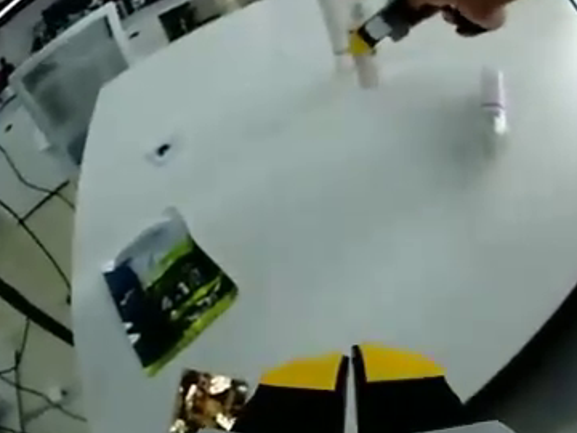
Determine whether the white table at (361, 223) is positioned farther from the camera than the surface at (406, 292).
yes
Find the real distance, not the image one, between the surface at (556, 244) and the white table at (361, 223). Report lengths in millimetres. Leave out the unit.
165
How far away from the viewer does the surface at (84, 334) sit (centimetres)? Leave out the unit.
30.5
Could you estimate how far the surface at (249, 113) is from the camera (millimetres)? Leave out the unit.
466
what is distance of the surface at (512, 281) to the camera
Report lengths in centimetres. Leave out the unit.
20.3
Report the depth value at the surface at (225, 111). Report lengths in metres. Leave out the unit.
0.493
